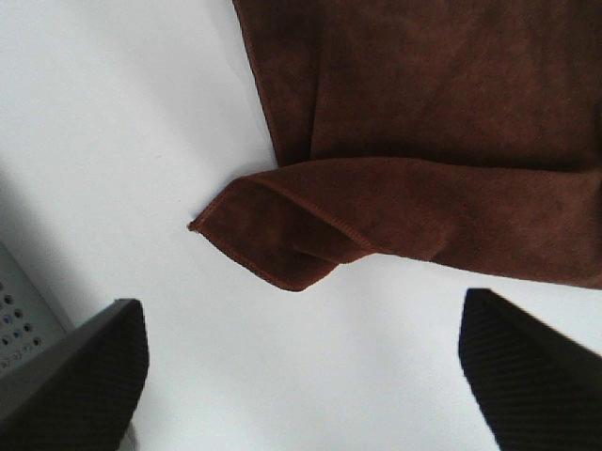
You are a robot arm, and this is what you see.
What is the direct line distance between the towel at (309, 234) and the spot at (160, 379)?
~15.4 cm
From the camera's viewpoint, is the spot at (203, 423) closer in than the spot at (449, 132)? Answer yes or no.
No.
Camera distance of the towel at (309, 234)?
Maybe 28.6 cm.
Can you tell me which is farther away, the spot at (82, 44) or the spot at (504, 373)?
The spot at (82, 44), it's more distant.
